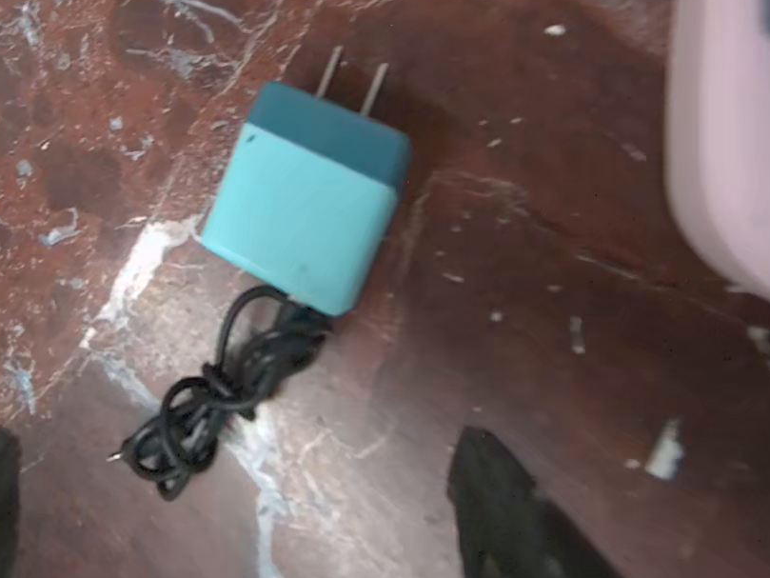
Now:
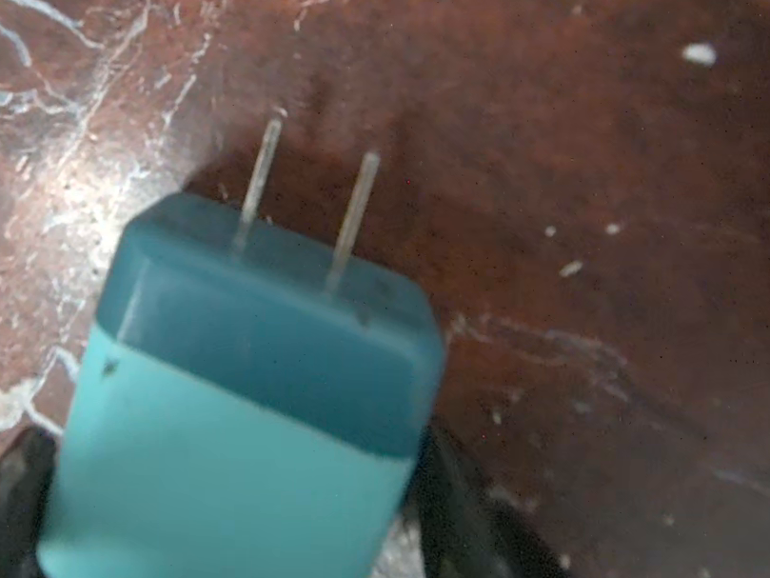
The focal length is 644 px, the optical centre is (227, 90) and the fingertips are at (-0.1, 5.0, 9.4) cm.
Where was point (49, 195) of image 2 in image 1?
[215, 110]
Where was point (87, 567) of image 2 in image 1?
[232, 242]
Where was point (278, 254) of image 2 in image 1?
[334, 104]
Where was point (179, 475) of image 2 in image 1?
[281, 193]
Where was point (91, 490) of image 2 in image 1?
[235, 197]
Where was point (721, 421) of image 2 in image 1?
[579, 226]
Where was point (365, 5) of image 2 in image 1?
[387, 9]
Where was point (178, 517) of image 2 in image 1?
[279, 214]
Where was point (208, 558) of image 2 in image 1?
[292, 233]
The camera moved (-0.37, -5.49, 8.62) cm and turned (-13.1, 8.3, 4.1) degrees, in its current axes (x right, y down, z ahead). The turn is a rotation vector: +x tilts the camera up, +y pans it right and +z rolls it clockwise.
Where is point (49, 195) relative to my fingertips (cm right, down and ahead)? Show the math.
Match in image 1: (215, 110)
Lens distortion: small
With the camera's turn undone = (215, 110) rotated by (13.1, -8.3, -4.1) degrees = (115, -36)
Disparity in y = -36 - 195 = -231 px
Pixels from centre = -36 - 90 = -126 px
Depth = (focal length · move down - pixels from centre · move ahead) / disparity = (644 · (-5.49) - (-126) · 8.62) / (-231) = (-3535.56 - (-1086.12)) / (-231) = -2449.44 / (-231) = 10.6 cm
Right of the camera = (x - centre x) · depth / focal length = (49 - 227) · 10.6 / 644 = -2.9 cm
Down from the camera = (y - centre y) · depth / focal length = (195 - 90) · 10.6 / 644 = 1.7 cm
Offset = (right, down, depth) - fingertips = (-2.9, 1.7, 10.6) - (-0.1, 5.0, 9.4) = (-2.8, -3.3, 1.2) cm
Would closing now pinch that exact spot? no
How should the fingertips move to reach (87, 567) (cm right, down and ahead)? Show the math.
Match in image 1: (232, 242)
Lens distortion: small
With the camera's turn undone = (232, 242) rotated by (13.1, -8.3, -4.1) degrees = (144, 95)
Disparity in y = 95 - 567 = -472 px
Pixels from centre = 95 - 90 = 5 px
Depth = (focal length · move down - pixels from centre · move ahead) / disparity = (644 · (-5.49) - 5 · 8.62) / (-472) = (-3535.56 - 43.1) / (-472) = -3578.66 / (-472) = 7.6 cm
Right of the camera ≈ -1.6 cm
Down from the camera ≈ 5.3 cm
Offset = (right, down, depth) - fingertips = (-1.6, 5.3, 7.6) - (-0.1, 5.0, 9.4) = (-1.5, 0.3, -1.8) cm
Would closing now pinch that exact spot? yes
